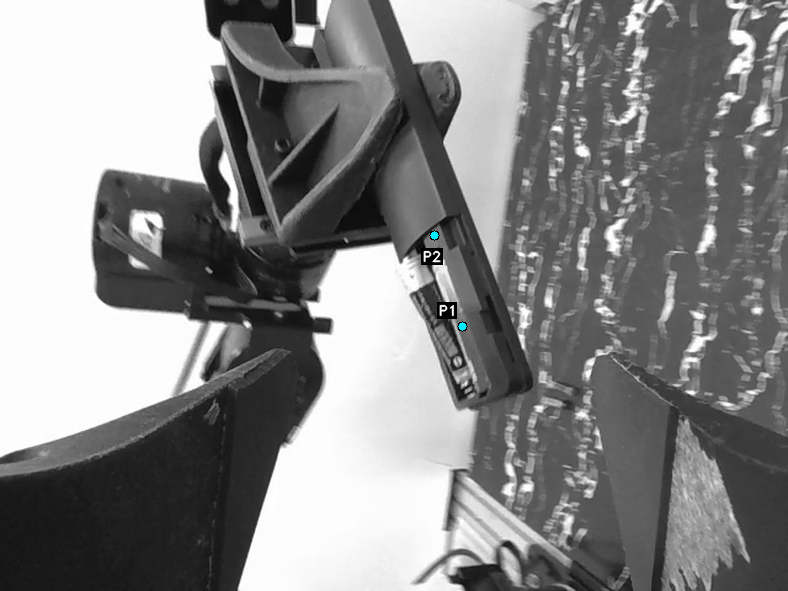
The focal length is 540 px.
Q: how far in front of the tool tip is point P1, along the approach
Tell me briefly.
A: 1.4 centimeters in the pointing direction.
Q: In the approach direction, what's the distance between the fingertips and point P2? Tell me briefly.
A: Approximately 3.8 centimeters.
